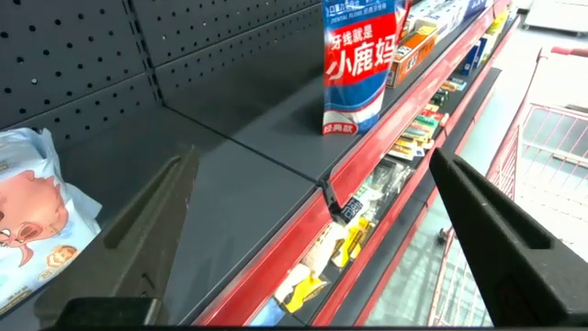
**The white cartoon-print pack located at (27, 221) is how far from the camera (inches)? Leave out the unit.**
8.9

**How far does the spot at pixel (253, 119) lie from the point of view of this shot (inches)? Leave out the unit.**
17.1

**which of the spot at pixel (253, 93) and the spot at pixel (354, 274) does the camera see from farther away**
spot at pixel (354, 274)

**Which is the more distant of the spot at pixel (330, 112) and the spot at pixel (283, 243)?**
spot at pixel (330, 112)

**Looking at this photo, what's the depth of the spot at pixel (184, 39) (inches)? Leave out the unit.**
19.2

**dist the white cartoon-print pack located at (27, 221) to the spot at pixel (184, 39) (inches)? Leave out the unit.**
14.2

